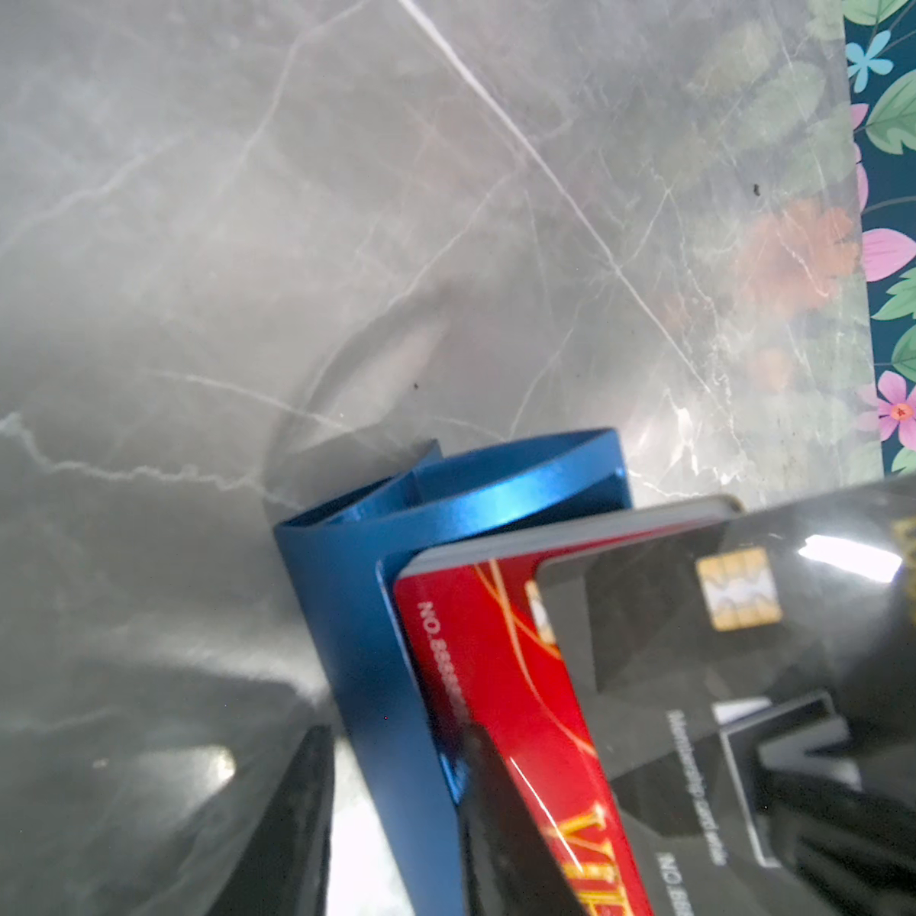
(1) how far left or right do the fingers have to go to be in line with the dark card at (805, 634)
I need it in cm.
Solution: Right by 5.4 centimetres.
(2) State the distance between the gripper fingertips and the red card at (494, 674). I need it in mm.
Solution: About 29 millimetres.
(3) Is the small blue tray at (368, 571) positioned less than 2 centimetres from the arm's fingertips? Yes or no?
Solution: No.
